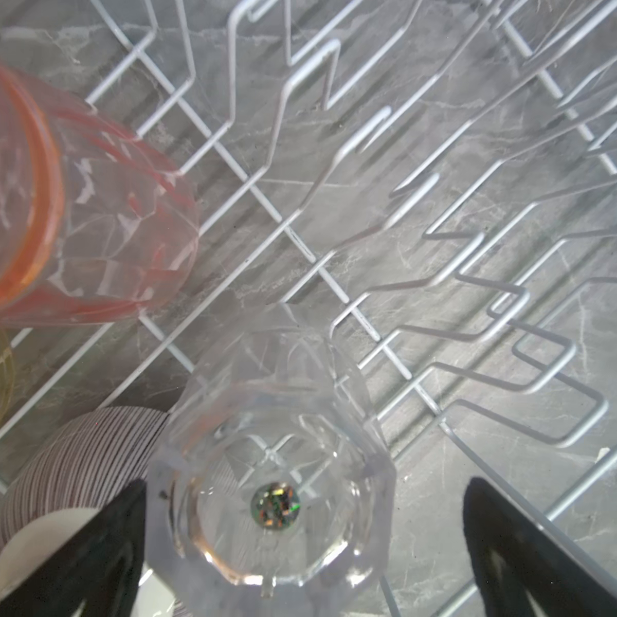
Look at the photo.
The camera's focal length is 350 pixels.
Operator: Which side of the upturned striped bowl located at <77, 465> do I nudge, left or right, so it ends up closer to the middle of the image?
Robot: left
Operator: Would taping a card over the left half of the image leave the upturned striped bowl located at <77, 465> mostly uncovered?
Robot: no
